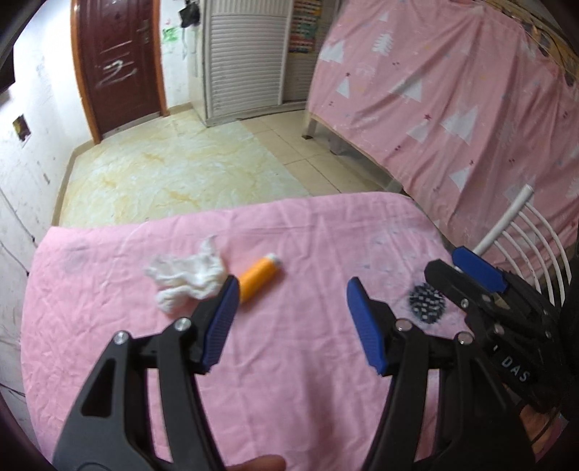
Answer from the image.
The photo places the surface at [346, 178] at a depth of 153.2 cm.
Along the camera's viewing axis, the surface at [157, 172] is 135.2 cm out.
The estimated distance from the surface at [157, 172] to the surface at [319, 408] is 166.1 cm.
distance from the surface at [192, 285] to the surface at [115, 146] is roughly 224.5 cm
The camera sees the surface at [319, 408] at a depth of 13.6 cm.
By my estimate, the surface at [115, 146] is 151.2 cm from the camera.
